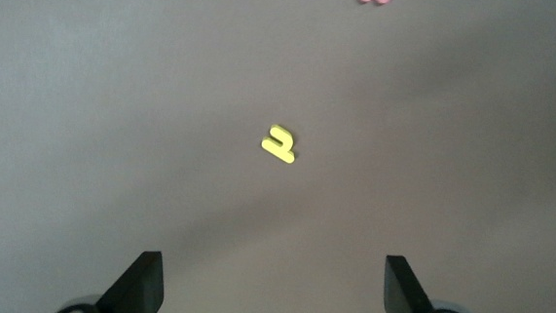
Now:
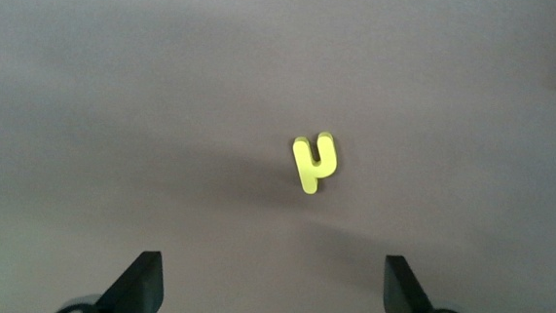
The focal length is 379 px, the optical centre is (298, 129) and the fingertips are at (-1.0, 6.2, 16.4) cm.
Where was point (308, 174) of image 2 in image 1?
[282, 152]
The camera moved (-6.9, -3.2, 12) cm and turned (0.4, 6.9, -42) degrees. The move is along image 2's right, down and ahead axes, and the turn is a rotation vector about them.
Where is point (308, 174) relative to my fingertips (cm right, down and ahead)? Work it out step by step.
Match in image 1: (282, 152)
Lens distortion: small
Corrected for the turn = (282, 152) rotated by (-0.4, -6.9, 42) degrees = (227, 122)
Disparity in x = 227 − 308 = -81 px
Pixels from centre = 227 − 298 = -71 px
Depth = (focal length × move right − pixels from centre × move ahead) / disparity = (379 × (-6.9) − (-71) × 12) / (-81) = (-2615.1 − (-852)) / (-81) = -1763.1 / (-81) = 21.8 cm
Right of the camera = (x − centre x) × depth / focal length = (308 − 298) × 21.8 / 379 = 0.6 cm
Down from the camera = (y − centre y) × depth / focal length = (174 − 129) × 21.8 / 379 = 2.6 cm
From the fingertips = (right, down, depth) − fingertips = (0.6, 2.6, 21.8) − (-1.0, 6.2, 16.4) = (1.6, -3.6, 5.4) cm
Between the fingers? no
